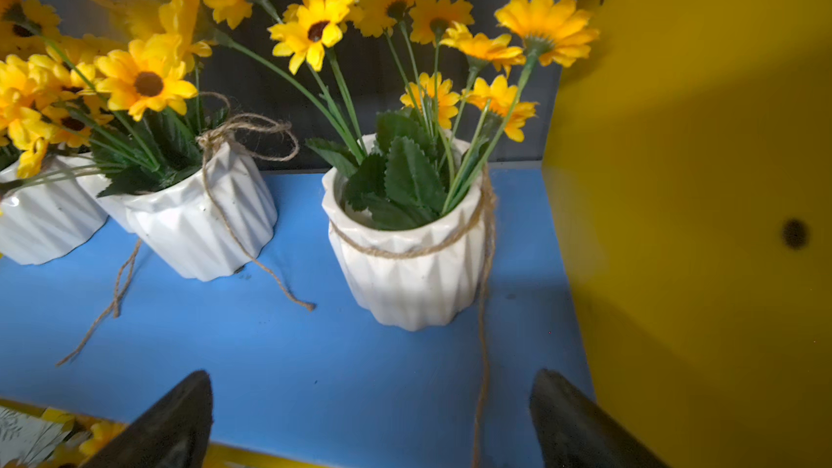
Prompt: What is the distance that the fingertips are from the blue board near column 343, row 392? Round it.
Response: 0.11m.

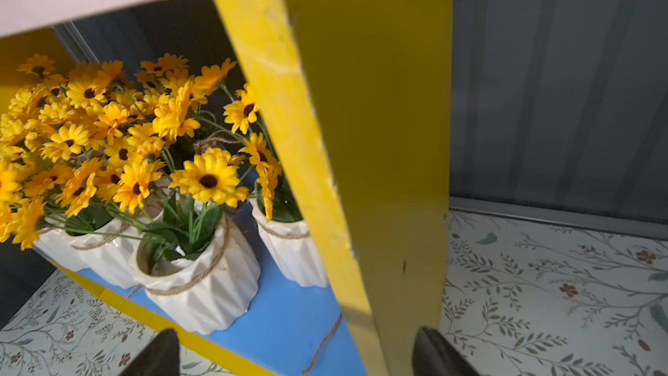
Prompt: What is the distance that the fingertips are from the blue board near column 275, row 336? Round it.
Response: 0.20m.

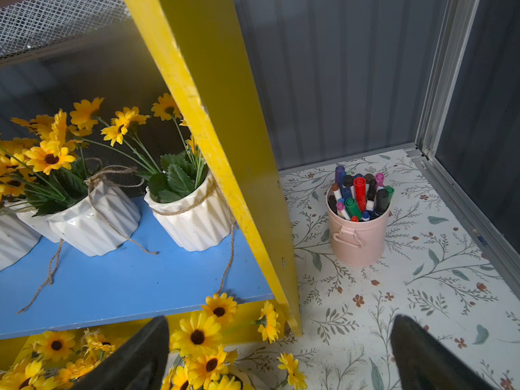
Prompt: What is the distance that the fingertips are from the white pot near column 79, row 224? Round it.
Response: 0.34m.

